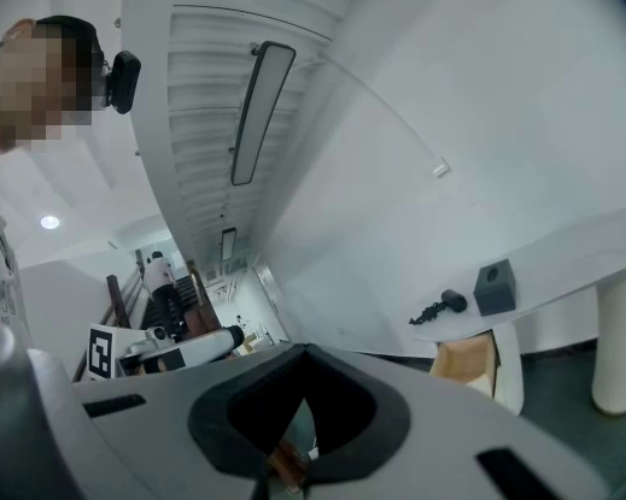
**Depth of the spot at 420,210 from the viewer? No need to be exact.**
about 1.0m

**Need depth of the spot at 305,117 from the camera. No need to be exact.**
about 1.4m

**how far away is the spot at 292,313 from the camera in this shot
No need to be exact.**
about 3.3m

**How far does the camera sit from the spot at 367,182? No need to be exact.**
about 1.2m

**Depth reading at the spot at 141,289? No need to be exact.**
about 3.3m

**Tell me if the spot at 364,219 is nearer to the camera than 0.72m. True or false?**
false

**Estimate depth: the spot at 374,268. No need to be exact.**
about 1.4m

**Straight-line distance, the spot at 292,313 to the spot at 374,268? No need to be exact.**
about 2.3m

